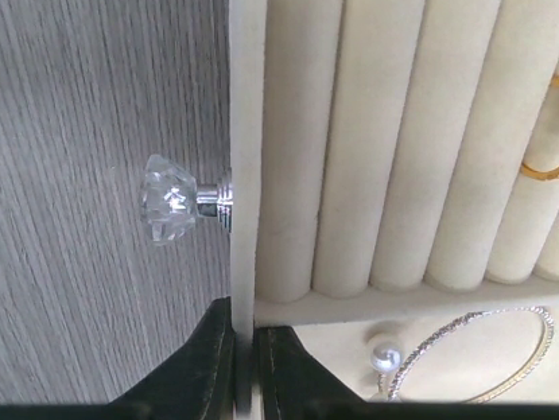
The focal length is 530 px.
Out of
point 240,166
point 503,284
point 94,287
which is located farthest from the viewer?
point 94,287

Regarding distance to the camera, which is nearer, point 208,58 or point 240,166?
point 240,166

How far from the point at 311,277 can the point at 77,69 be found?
0.315ft

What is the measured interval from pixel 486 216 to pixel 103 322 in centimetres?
16.2

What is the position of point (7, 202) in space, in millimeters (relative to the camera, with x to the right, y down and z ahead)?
(-93, -3, 176)

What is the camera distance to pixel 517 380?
181 mm

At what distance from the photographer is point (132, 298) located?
215mm

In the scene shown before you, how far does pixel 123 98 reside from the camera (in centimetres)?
16.9

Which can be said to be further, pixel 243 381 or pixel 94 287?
pixel 94 287

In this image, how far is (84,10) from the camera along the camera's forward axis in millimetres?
152

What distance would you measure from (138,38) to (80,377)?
15.4 centimetres

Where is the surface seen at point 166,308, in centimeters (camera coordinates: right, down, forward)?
(-4.9, 4.3, 22.3)

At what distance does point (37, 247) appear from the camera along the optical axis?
189mm

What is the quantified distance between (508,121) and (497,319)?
0.244 ft

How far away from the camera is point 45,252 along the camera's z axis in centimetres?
19.1

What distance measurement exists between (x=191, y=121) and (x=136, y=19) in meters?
0.037

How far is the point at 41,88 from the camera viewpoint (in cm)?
16.0

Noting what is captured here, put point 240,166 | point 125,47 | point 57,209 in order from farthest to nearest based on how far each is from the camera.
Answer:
point 57,209 > point 125,47 > point 240,166

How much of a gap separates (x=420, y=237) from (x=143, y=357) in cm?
16.1

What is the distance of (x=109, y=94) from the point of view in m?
0.167

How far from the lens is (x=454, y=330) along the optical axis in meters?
0.158

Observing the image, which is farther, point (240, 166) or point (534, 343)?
point (534, 343)

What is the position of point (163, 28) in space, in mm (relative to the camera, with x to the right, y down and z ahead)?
(-35, -54, 161)
